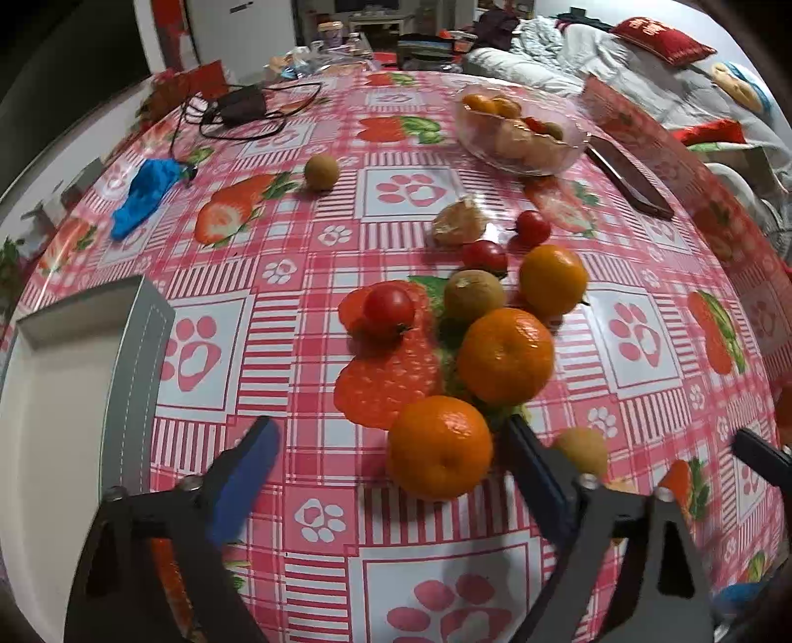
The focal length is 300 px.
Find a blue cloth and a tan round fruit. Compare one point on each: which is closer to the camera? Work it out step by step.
Blue cloth: at (155, 177), depth ≈ 19.7 cm
Tan round fruit: at (474, 293), depth ≈ 12.1 cm
Depths: 12.1 < 19.7
Closer: tan round fruit
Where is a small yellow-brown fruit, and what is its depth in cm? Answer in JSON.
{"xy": [581, 445], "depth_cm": 9.0}
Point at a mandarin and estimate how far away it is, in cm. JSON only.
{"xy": [504, 358], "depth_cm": 9.9}
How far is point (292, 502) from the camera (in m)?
0.101
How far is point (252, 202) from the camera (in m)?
0.192
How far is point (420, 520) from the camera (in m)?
0.098
